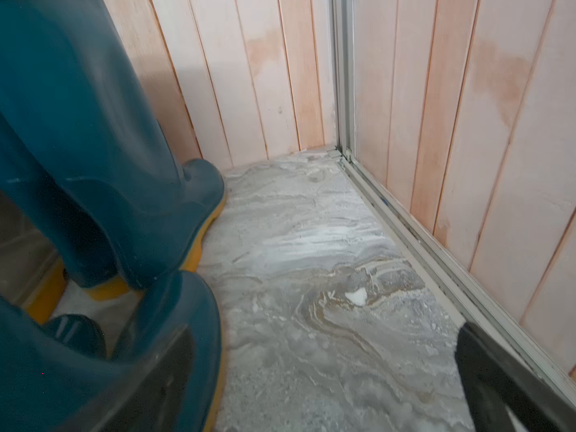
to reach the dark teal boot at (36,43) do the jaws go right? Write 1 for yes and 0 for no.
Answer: 0
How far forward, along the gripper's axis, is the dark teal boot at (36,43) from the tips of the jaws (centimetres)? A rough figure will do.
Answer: roughly 12 cm
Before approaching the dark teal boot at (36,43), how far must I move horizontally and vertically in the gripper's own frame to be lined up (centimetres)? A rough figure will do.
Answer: left by 18 cm / up by 9 cm
